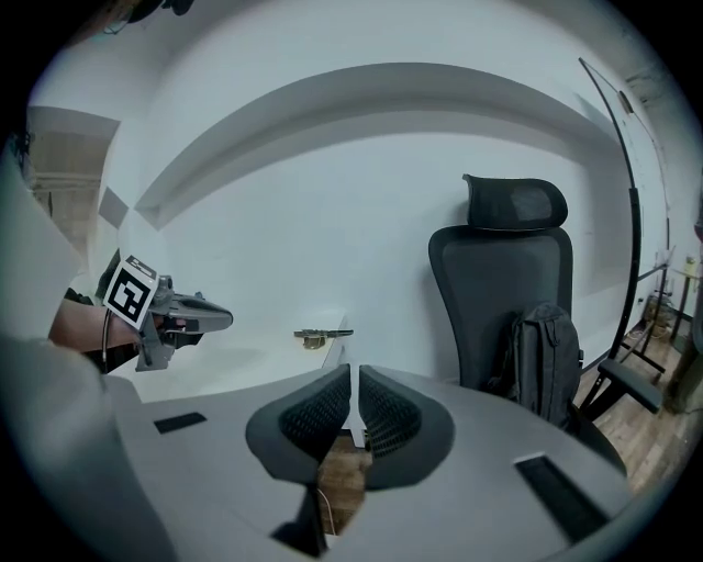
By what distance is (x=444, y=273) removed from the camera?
410 millimetres

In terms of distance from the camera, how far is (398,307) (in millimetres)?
581

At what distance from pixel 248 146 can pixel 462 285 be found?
942mm

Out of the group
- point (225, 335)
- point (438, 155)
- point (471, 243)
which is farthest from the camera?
point (225, 335)

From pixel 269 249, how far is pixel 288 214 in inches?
6.06

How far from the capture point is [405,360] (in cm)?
62.8

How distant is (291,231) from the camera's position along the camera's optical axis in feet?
1.87

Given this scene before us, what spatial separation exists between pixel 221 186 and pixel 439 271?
0.93 meters

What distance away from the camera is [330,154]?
496 millimetres

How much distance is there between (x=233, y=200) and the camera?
0.58m

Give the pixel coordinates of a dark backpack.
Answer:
(544, 358)

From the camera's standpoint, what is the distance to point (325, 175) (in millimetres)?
514

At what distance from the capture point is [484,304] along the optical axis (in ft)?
1.25

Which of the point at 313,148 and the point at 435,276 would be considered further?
the point at 313,148

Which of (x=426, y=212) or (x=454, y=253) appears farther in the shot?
(x=426, y=212)

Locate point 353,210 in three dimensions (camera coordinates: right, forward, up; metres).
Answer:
(0.002, 0.530, 0.237)

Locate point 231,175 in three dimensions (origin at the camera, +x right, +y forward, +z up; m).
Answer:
(-0.528, 0.554, 0.462)

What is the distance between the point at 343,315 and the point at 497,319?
0.50 metres
